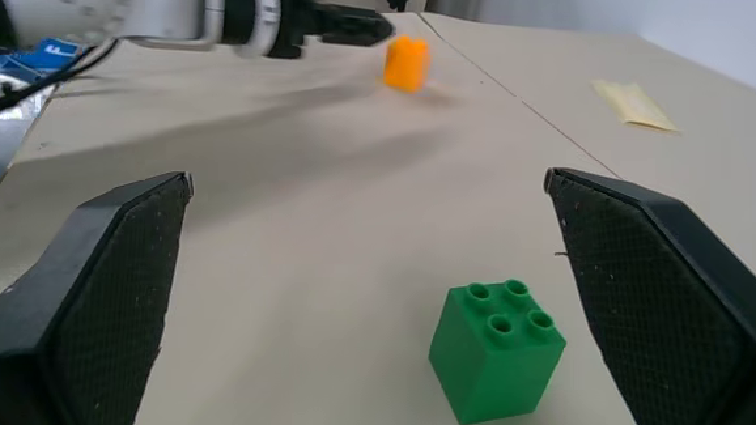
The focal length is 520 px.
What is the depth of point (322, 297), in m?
0.227
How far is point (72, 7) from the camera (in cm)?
27.9
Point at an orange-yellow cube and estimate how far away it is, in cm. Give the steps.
Pixel: (408, 55)
Edges: (402, 89), (412, 39)
Span in pixels = sqrt((412 - 402)**2 + (89 - 39)**2) = 51 px
Actual span ~ 4.4 cm
Distance = focal length * actual span / span in pixels = 520 * 4.4 / 51 = 44.9 cm
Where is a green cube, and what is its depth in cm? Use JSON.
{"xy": [495, 348], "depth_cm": 16.7}
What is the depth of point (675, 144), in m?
0.447
